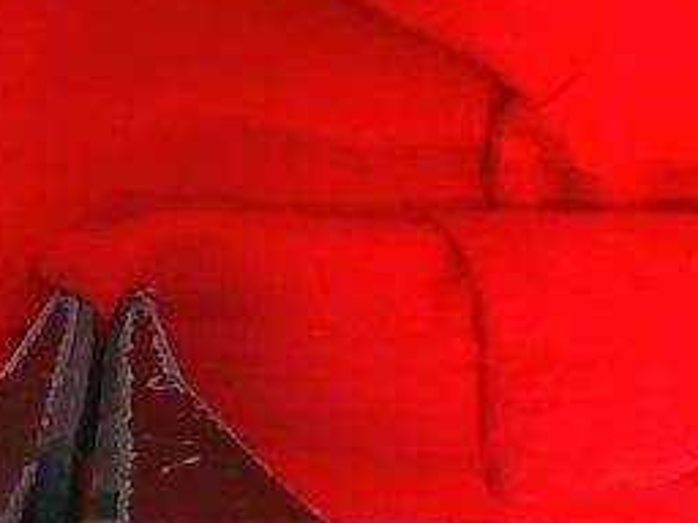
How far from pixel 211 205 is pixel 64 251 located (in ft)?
0.093

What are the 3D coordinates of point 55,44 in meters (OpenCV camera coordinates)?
(-0.048, -0.036, 0.169)

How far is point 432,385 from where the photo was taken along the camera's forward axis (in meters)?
0.191

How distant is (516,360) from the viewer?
0.192 meters

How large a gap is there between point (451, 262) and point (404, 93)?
0.107ft

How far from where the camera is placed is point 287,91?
0.190 m

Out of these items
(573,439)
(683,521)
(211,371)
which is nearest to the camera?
(211,371)

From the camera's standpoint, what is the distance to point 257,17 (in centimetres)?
18.4

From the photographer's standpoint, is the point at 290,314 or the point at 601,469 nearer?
the point at 290,314

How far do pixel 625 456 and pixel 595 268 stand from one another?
34 millimetres

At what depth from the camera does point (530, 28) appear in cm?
19.5

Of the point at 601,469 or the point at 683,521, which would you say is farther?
the point at 683,521

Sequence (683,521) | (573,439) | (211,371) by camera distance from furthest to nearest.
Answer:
(683,521)
(573,439)
(211,371)

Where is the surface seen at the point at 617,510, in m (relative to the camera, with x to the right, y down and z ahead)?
(0.053, 0.050, 0.230)

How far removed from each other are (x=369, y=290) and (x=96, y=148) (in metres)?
0.052

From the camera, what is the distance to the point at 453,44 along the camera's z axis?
0.633 feet

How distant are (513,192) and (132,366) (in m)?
0.115

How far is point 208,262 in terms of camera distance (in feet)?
0.579

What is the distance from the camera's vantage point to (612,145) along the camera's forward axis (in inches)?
8.35

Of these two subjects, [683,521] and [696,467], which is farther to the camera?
[683,521]

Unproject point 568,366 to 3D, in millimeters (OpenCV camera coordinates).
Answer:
(37, 18, 195)

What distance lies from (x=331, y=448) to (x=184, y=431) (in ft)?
0.319

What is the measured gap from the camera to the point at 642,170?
0.217 m
